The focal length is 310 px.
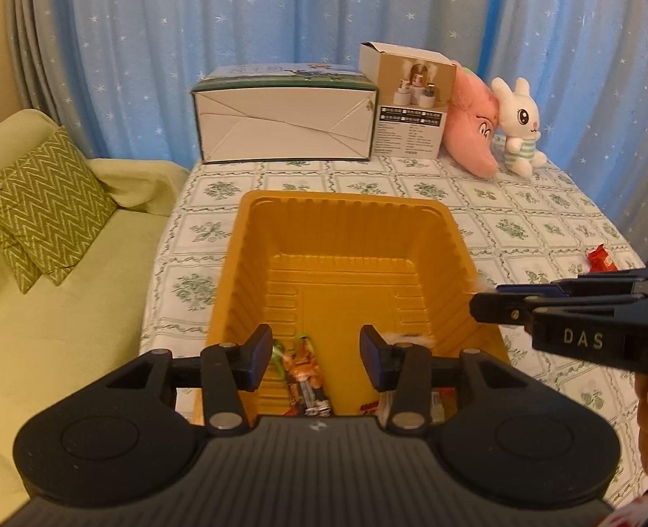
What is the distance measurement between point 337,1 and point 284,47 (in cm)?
18.3

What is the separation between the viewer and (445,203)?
1.385 ft

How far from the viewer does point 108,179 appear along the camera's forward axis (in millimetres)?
819

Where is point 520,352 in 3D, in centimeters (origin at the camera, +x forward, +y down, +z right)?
(26.4, 9.2, 20.2)

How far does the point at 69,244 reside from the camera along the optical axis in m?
0.69

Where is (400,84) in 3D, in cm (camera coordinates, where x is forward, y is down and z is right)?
(41.4, -27.5, 12.0)

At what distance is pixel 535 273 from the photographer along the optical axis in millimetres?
339

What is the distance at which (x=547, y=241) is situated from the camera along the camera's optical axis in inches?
14.92

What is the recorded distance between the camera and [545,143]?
711 millimetres

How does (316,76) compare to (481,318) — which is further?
(316,76)

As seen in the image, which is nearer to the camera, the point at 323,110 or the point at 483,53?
the point at 323,110

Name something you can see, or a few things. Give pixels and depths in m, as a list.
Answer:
- tray floor [346,305]: 0.297 m
- smaller carton [409,112]: 0.450 m
- tablecloth [513,226]: 0.394 m
- orange-and-green wrapped snack [305,363]: 0.230 m
- long white box [283,121]: 0.425 m
- white bunny [520,125]: 0.445 m

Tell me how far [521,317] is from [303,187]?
1.113 ft

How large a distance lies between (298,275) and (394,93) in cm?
32.5

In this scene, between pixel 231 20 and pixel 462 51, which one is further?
pixel 231 20

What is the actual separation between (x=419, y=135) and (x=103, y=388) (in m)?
0.54

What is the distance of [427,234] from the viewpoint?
0.32 metres

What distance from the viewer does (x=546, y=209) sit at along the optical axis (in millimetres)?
440
